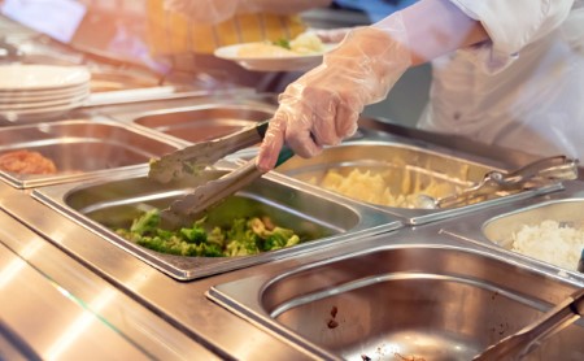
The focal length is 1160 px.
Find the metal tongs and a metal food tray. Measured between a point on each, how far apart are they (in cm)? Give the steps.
Metal tongs: pixel (508, 182), depth ≈ 132.6 cm
Metal food tray: pixel (245, 203), depth ≈ 135.4 cm
Difference in the image plane ≈ 30.2 cm
Depth difference = 135.4 - 132.6 = 2.8 cm
Distance = √(difference in the image plane² + depth difference²) = √(30.2² + 2.8²) = 30.3 cm
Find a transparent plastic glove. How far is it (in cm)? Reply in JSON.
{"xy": [338, 91], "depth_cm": 120.8}
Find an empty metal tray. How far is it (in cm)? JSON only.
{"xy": [205, 120], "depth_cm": 170.8}
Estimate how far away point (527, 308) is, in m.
1.09
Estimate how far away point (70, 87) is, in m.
1.62
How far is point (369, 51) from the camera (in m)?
1.25
